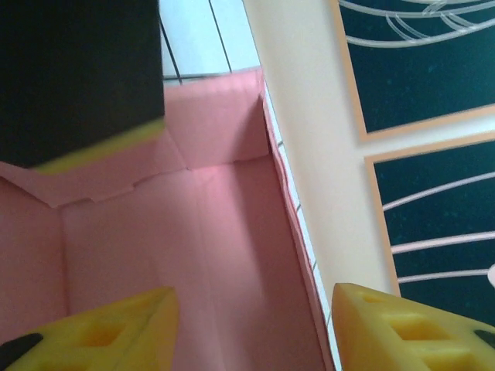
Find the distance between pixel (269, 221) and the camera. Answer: 13 centimeters
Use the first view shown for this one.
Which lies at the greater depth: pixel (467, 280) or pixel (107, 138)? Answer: pixel (467, 280)
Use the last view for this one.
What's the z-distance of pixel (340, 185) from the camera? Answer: 47 centimeters
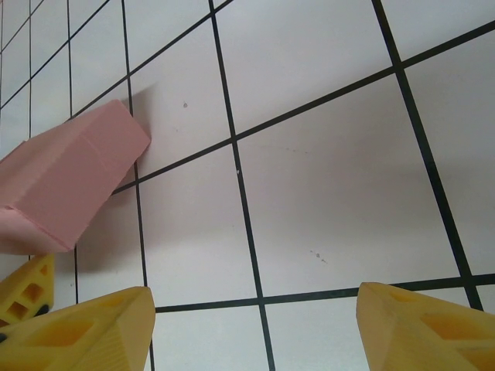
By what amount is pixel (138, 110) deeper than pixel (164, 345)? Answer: 5 centimeters
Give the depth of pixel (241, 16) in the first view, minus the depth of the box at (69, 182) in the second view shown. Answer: 20 centimeters
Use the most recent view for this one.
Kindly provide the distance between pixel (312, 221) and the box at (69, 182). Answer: 15 centimeters
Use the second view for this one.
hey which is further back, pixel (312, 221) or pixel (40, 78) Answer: pixel (40, 78)
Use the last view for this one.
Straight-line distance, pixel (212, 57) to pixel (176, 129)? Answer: 6 centimeters
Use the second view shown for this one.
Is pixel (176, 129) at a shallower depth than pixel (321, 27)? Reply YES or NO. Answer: NO
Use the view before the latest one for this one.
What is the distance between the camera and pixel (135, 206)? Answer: 14 centimeters
